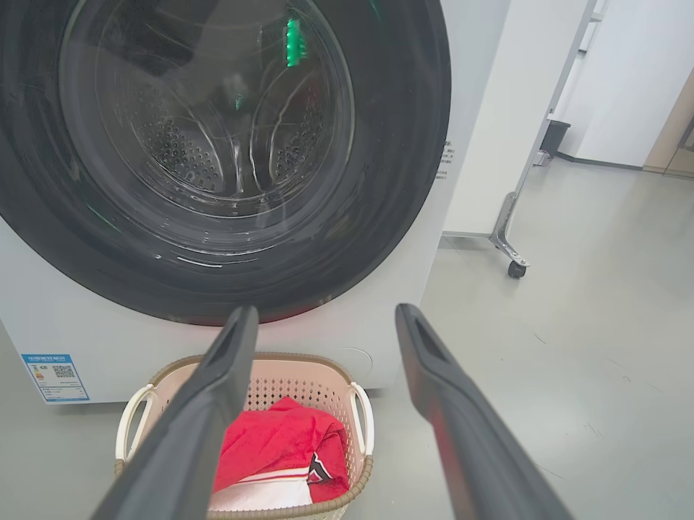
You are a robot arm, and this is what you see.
Is the point at (124, 211) at less than 30 inches from the camera? yep
Is the point at (418, 471) at less than 35 inches from the camera? yep
Is the point at (61, 108) at less than 9.8 inches from the camera? nope
Is the point at (52, 116) at less than 7 inches from the camera? nope
Is the point at (105, 277) at less than 30 inches from the camera? yep
Is the point at (144, 186) at less than 40 inches from the camera? yep
What's the camera's distance to the point at (423, 152)? [inches] Leave out the unit. 16.4
Could you tell me how far apart the point at (105, 277) and the point at (418, 471) really are? [inches] Leave out the unit. 21.4
